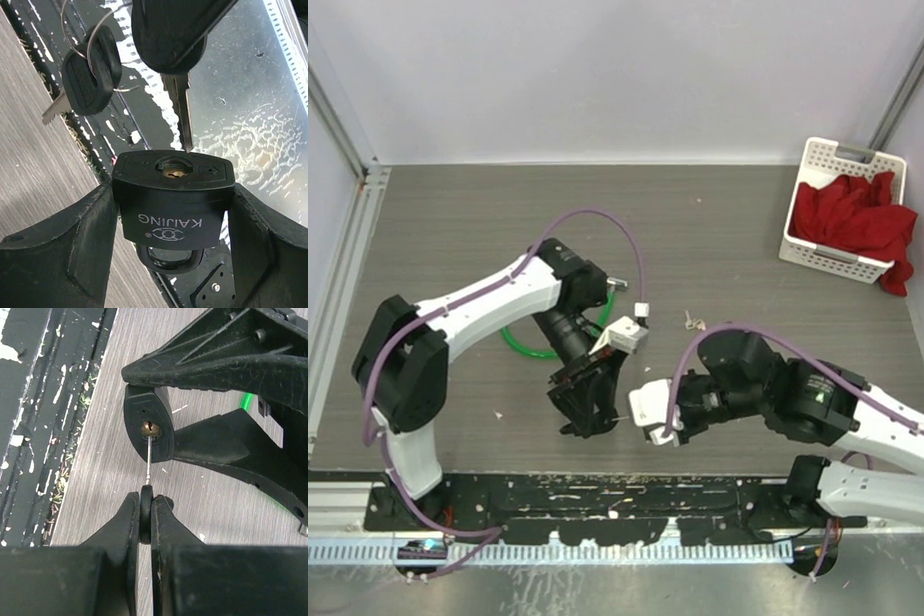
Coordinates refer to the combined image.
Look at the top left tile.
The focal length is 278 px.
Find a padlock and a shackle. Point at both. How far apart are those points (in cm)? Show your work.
Padlock: at (173, 199), depth ~ 12.1 cm
Shackle: at (169, 260), depth ~ 17.5 cm
Gap in the image plane ~ 4.7 cm
Depth gap = 17.5 - 12.1 = 5.4 cm
Total distance = sqrt(gap in the image plane**2 + depth gap**2) = sqrt(4.7**2 + 5.4**2) = 7.2 cm
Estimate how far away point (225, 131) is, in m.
0.42
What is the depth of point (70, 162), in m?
0.27
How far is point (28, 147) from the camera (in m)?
0.25
